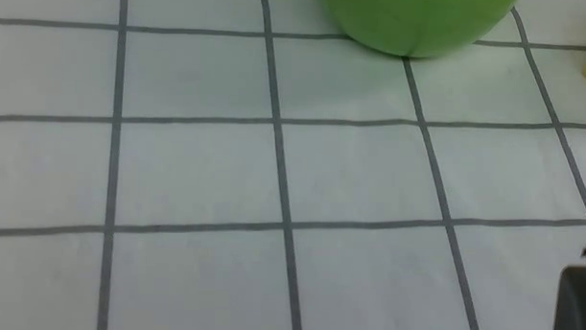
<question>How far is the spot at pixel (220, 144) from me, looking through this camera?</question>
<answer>267 millimetres</answer>
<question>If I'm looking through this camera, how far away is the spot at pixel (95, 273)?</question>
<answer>234 millimetres</answer>
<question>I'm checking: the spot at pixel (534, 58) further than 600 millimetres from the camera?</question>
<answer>no</answer>
